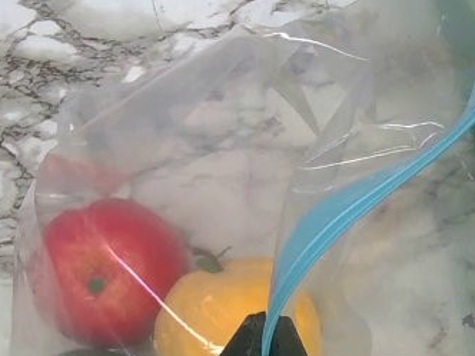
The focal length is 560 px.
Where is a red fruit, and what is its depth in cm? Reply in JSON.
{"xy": [110, 260], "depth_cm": 26.0}
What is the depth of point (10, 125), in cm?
32.6
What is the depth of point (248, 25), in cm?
35.6
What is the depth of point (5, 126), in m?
0.325
